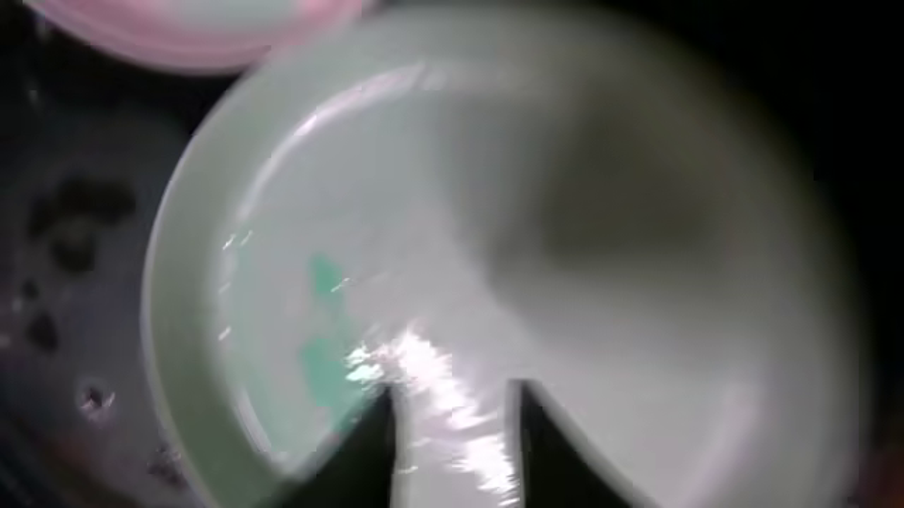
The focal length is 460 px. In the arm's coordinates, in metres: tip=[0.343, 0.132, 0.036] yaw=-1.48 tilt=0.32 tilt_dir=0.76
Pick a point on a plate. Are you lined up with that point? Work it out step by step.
Plate: at (485, 203)
Going straight down, the gripper lands at: (476, 346)
Error right in the picture ≈ 0.002 m
Error up in the picture ≈ 0.042 m
Picture right, in the arm's axes = (cos(yaw), sin(yaw)) = (cos(-1.48), sin(-1.48)) = (0.091, -0.996)
Picture up, in the arm's axes = (-sin(yaw), cos(yaw)) = (0.996, 0.091)
Move = error right × picture right + error up × picture up = 0.002 × (0.091, -0.996) + 0.042 × (0.996, 0.091) = (0.042, 0.002) m
Goal = tip + move = (0.343, 0.132) + (0.042, 0.002) = (0.385, 0.134) m
Distance to move = √(0.042² + 0.002²) = 0.042 m
Lined up (within 0.02 m)? 0.042 ≥ 0.02, so no
